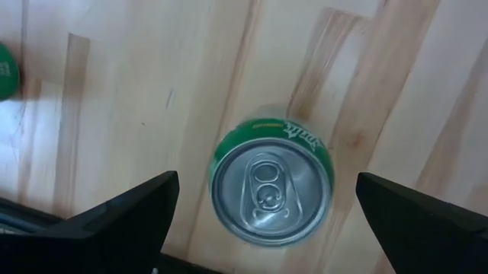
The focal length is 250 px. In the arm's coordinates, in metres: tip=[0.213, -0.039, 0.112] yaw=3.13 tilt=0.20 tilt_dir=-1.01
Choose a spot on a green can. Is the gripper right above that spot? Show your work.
Green can: pixel (271, 179)
Where the gripper would land: (269, 182)
Gap right in the image ~ 0.002 m
Gap up in the image ~ 0.002 m
Image right, in the arm's axes = (cos(yaw), sin(yaw)) = (cos(3.13), sin(3.13)) = (-1.000, 0.012)
Image up, in the arm's axes = (-sin(yaw), cos(yaw)) = (-0.012, -1.000)
Move = gap right * image right + gap up * image up = 0.002 * (-1.000, 0.012) + 0.002 * (-0.012, -1.000) = (-0.002, -0.002) m
Goal = tip + move = (0.213, -0.039) + (-0.002, -0.002) = (0.211, -0.041) m
Length of the move = sqrt((-0.002)**2 + (-0.002)**2) = 0.003 m
Lined up (within 0.02 m)? 0.003 < 0.02, so yes
